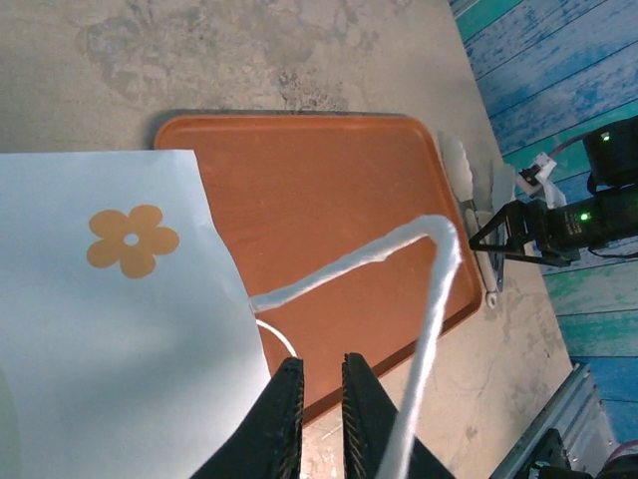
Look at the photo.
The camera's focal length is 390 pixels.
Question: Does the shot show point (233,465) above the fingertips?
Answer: No

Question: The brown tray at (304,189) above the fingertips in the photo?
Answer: Yes

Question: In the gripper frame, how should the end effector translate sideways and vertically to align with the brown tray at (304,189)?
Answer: Left: 0.7 in and down: 2.2 in

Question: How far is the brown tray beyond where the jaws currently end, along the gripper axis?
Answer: 11.6 in

